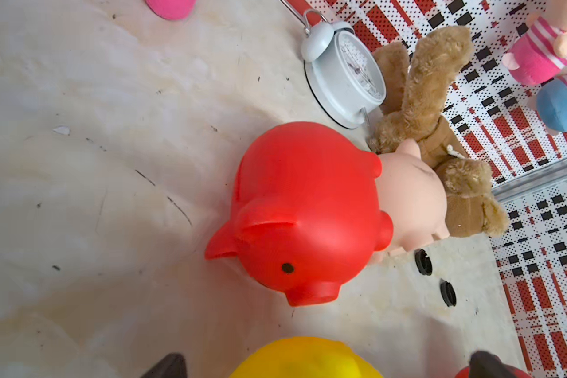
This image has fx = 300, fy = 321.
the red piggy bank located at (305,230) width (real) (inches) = 4.0
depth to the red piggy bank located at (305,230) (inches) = 6.6
